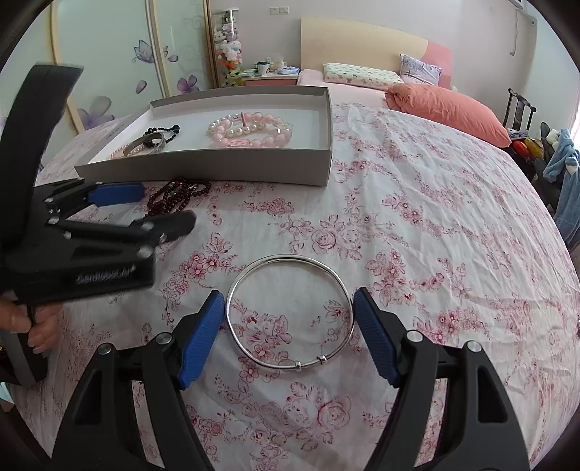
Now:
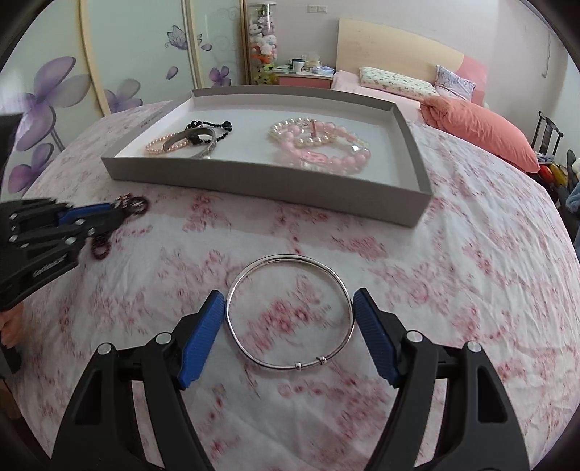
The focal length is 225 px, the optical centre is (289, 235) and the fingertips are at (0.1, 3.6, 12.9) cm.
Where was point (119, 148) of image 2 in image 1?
[88, 159]
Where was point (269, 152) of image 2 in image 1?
[205, 145]
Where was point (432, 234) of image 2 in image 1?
[347, 191]
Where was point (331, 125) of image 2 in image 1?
[258, 115]
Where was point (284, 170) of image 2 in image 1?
[201, 152]
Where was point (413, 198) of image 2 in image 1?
[314, 157]
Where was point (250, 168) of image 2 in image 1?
[180, 157]
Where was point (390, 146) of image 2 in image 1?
[318, 125]
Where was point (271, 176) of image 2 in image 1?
[196, 161]
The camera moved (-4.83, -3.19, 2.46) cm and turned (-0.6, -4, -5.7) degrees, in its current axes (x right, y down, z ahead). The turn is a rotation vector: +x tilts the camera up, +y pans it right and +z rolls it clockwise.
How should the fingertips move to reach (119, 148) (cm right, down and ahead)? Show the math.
Match in image 1: (88, 159)
Lens distortion: too large to triangulate
Depth ≈ 19.8 cm
Right of the camera ≈ -20.8 cm
Down from the camera ≈ -10.6 cm
From the fingertips = (right, down, depth) − fingertips = (-20.8, -10.6, 19.8) − (0.1, 3.6, 12.9) = (-20.9, -14.2, 6.9) cm
Would the fingertips close on that exact spot? no
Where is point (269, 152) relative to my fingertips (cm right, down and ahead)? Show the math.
Match in image 1: (205, 145)
Lens distortion: too large to triangulate
Depth ≈ 20.9 cm
Right of the camera ≈ -2.0 cm
Down from the camera ≈ -8.1 cm
From the fingertips = (right, down, depth) − fingertips = (-2.0, -8.1, 20.9) − (0.1, 3.6, 12.9) = (-2.1, -11.7, 8.0) cm
Would the fingertips close on that exact spot? no
